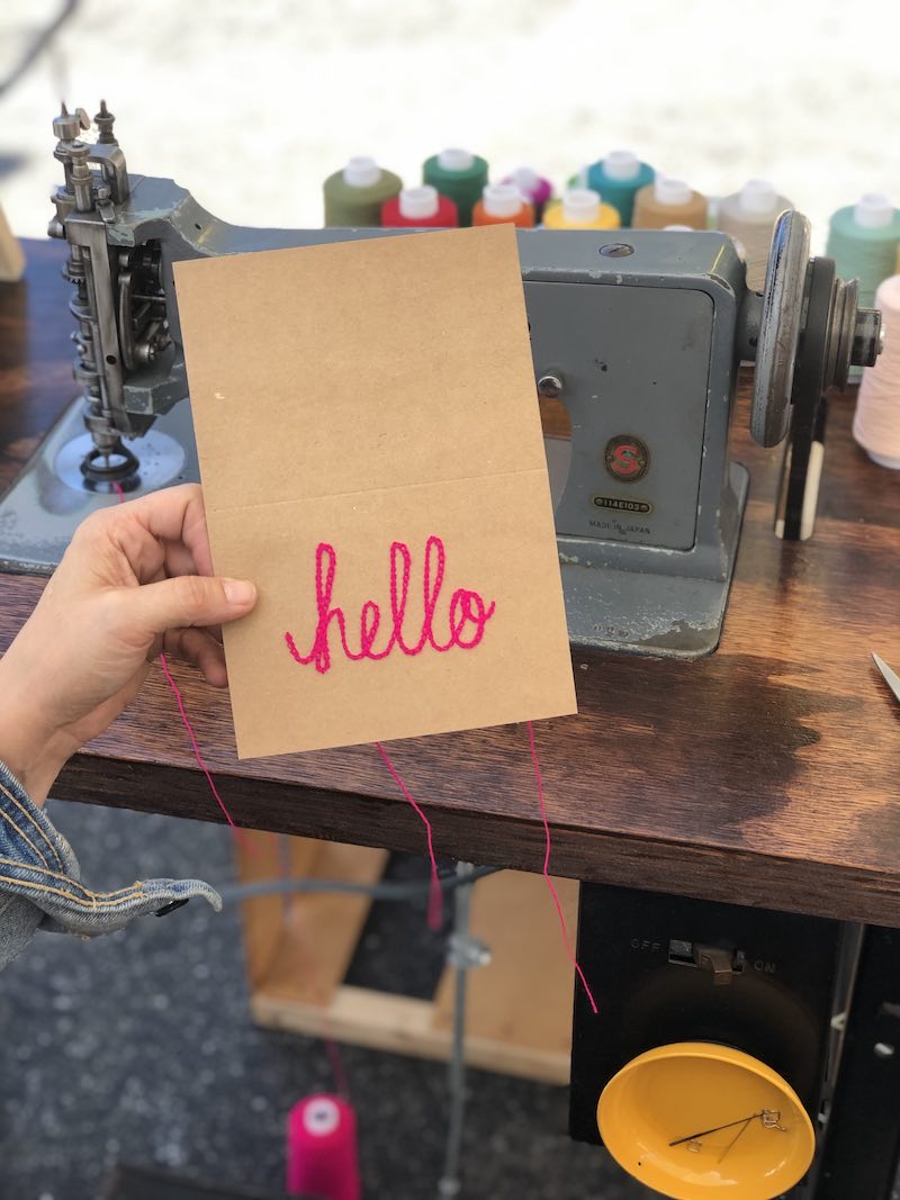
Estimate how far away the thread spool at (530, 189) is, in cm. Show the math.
Edges: (504, 177), (540, 221)
Actual size: about 6.8 cm
Size in pixels = sqrt((540 - 504)^2 + (221 - 177)^2) = 57 px
Focal length: about 1430 px
Distance = focal length * actual size / size in pixels = 1430 * 6.8 / 57 = 170.6 cm
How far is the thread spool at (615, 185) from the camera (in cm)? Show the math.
Edges: (585, 172), (631, 224)
Actual size: about 8.0 cm
Size in pixels = sqrt((631 - 585)^2 + (224 - 172)^2) = 69 px
Distance = focal length * actual size / size in pixels = 1430 * 8.0 / 69 = 165.8 cm
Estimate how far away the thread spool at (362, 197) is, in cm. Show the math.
Edges: (322, 188), (402, 188)
Actual size: about 8.9 cm
Size in pixels = 402 - 322 = 80 px
Distance = focal length * actual size / size in pixels = 1430 * 8.9 / 80 = 159.1 cm
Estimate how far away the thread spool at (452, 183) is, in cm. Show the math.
Edges: (459, 149), (459, 226)
Actual size: about 8.9 cm
Size in pixels = 226 - 149 = 77 px
Distance = focal length * actual size / size in pixels = 1430 * 8.9 / 77 = 165.3 cm
